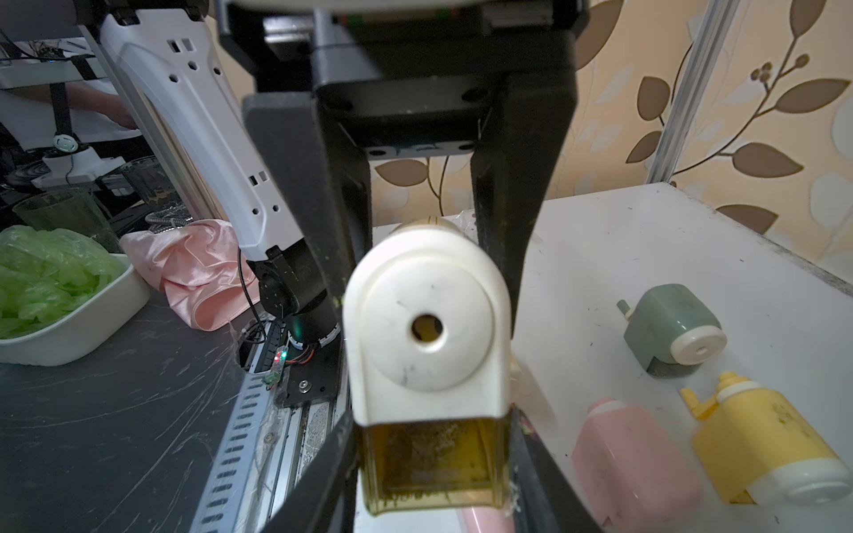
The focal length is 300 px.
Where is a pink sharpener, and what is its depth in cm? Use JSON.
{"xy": [641, 483], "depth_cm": 20.5}
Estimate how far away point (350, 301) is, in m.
0.085
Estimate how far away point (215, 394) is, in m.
0.359
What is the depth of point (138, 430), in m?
0.335
